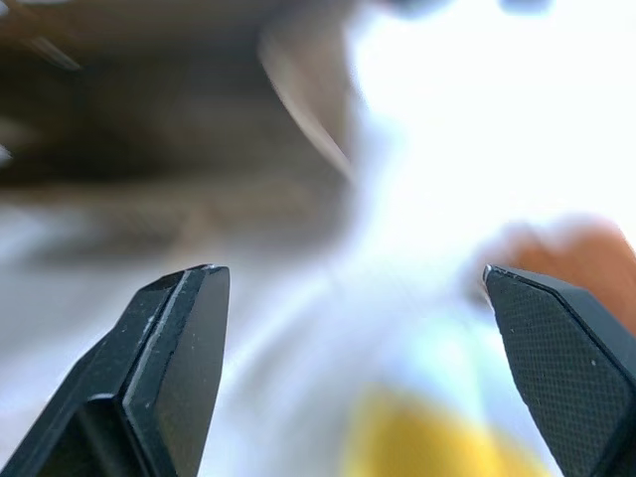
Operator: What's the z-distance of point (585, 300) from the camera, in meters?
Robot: ~0.07 meters
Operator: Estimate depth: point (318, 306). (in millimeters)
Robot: ~187 millimeters
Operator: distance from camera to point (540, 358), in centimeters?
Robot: ~8 centimeters
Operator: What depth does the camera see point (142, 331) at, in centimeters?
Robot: ~6 centimeters
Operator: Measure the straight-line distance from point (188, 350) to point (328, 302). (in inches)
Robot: ~5 inches
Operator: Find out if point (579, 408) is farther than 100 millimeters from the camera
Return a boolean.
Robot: false
